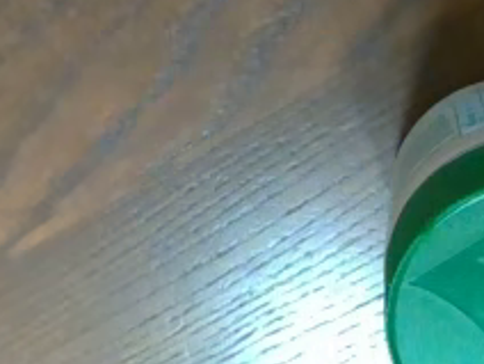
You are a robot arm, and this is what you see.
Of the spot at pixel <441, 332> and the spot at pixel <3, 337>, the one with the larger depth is the spot at pixel <3, 337>.
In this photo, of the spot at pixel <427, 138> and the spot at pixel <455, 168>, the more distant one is the spot at pixel <427, 138>.
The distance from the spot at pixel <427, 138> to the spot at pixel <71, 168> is 12.5 cm.
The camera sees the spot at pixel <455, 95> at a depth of 19.7 cm.
